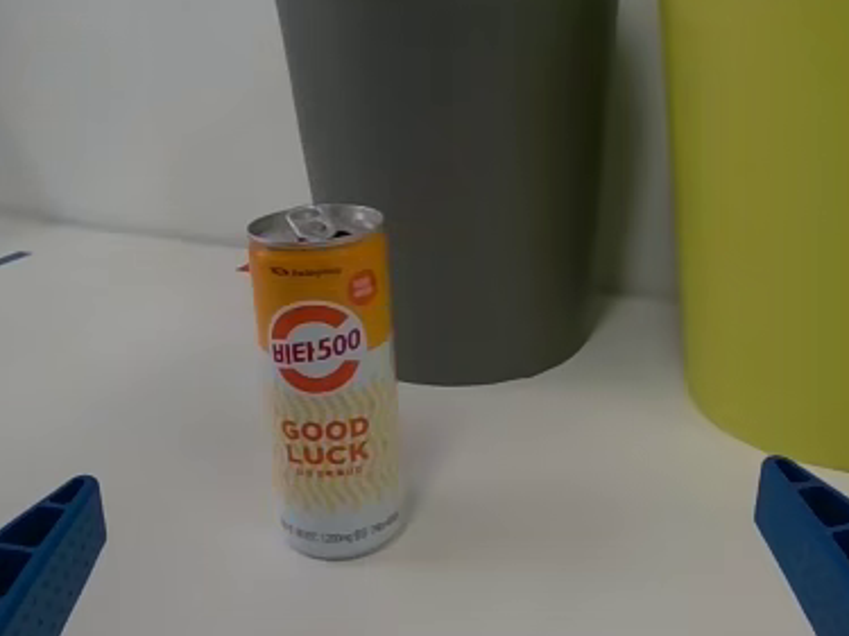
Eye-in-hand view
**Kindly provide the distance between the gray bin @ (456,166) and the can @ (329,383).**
~16.1 cm

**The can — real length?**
~14.0 cm

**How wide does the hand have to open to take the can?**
~4.7 cm

